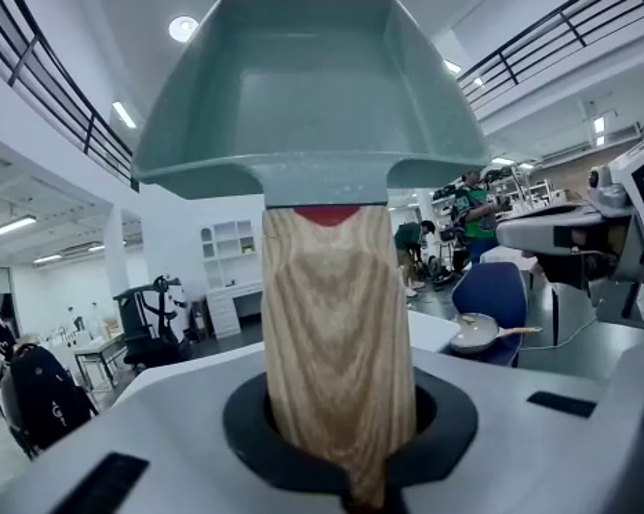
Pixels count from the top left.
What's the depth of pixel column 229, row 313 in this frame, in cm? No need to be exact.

330 cm

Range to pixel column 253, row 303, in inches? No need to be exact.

157 in

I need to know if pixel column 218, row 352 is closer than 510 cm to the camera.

yes

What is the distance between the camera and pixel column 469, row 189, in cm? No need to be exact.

196 cm

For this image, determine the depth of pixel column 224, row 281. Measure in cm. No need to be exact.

367 cm

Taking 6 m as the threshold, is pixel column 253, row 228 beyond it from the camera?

no

